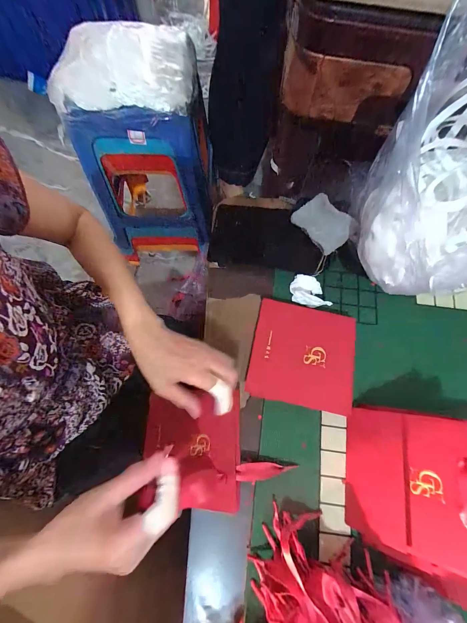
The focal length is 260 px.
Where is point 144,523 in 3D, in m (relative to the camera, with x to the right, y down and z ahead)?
(-0.074, 0.177, 0.220)

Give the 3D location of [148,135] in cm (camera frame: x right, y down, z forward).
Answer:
(-17.8, -37.1, 55.2)

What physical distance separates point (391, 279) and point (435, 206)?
89 mm

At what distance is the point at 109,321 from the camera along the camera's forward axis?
0.491 m

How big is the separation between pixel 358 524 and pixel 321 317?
26.3cm

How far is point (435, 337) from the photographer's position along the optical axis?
0.410 metres

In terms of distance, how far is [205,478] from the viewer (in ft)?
1.037

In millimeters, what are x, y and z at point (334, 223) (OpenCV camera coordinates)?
(140, -123, 364)

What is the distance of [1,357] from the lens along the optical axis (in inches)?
10.90

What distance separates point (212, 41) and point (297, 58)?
5.004ft

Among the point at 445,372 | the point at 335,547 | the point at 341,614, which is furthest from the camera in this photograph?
the point at 445,372

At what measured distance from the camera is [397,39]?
26.6 cm

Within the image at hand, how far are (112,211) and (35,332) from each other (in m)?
0.573

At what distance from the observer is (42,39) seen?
113.7cm

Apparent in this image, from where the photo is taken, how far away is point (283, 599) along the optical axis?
11.33 inches

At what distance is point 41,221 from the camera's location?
0.345 metres

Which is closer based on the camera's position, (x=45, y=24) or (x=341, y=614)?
(x=341, y=614)

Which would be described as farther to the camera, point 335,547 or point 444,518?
point 335,547

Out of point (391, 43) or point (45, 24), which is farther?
point (45, 24)

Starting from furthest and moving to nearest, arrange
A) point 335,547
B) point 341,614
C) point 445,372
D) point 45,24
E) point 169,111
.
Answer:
1. point 45,24
2. point 169,111
3. point 445,372
4. point 335,547
5. point 341,614

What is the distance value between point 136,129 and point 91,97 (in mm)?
92

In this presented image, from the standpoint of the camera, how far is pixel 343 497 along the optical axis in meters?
0.339

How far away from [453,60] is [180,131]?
1.489 ft
